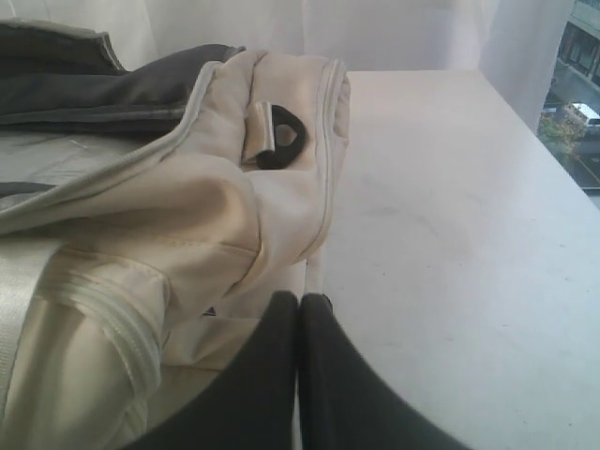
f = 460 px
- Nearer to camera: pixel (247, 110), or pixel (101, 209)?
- Pixel (101, 209).
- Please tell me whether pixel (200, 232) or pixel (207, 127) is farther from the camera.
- Pixel (207, 127), I'd say.
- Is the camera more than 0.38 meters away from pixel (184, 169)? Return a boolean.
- False
